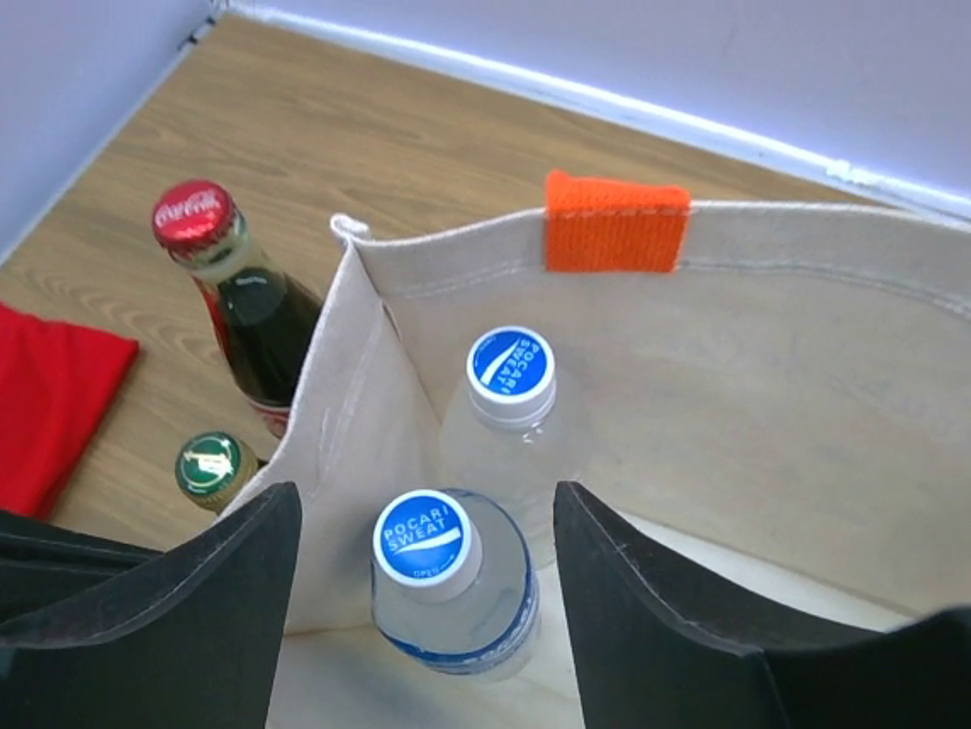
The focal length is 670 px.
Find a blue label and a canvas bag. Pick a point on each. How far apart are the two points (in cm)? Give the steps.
Blue label: at (508, 361), depth ≈ 22.5 cm
Canvas bag: at (783, 391), depth ≈ 26.2 cm
Gap in the image plane ≈ 11.2 cm
Depth gap = 26.2 - 22.5 = 3.7 cm
Distance = √(gap in the image plane² + depth gap²) = √(11.2² + 3.7²) = 11.8 cm
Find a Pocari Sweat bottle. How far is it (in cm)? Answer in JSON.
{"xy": [455, 595], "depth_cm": 20.4}
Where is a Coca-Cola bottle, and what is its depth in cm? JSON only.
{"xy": [263, 313], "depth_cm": 25.7}
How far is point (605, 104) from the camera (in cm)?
54.6
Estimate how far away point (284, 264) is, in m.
0.51
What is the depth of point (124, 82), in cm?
63.2
